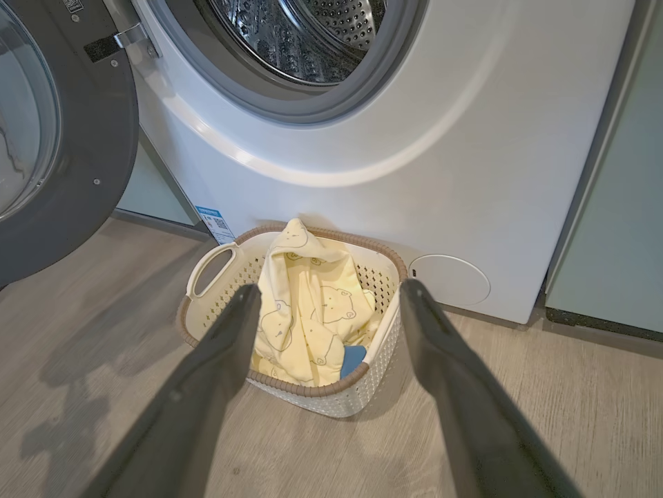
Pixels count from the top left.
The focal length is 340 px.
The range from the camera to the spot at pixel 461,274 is 46.4 centimetres.
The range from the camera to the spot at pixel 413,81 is 31.8 centimetres.
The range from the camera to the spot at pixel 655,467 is 36.3 centimetres.
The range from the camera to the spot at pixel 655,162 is 25.7 centimetres.
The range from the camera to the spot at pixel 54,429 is 58.1 centimetres.
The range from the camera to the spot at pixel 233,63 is 42.4 centimetres.
